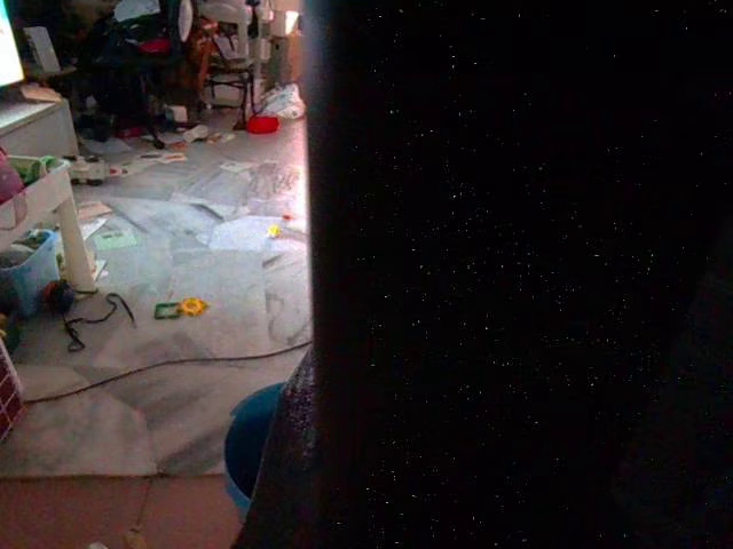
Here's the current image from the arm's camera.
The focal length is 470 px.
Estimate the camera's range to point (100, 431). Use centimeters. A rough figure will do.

98 centimeters.

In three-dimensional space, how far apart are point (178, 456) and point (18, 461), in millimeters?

295 millimeters.

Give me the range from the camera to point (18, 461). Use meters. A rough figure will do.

0.91 meters.

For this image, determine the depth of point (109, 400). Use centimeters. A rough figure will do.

105 centimeters.

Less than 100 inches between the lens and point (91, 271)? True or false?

True.

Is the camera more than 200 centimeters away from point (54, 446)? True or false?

False.

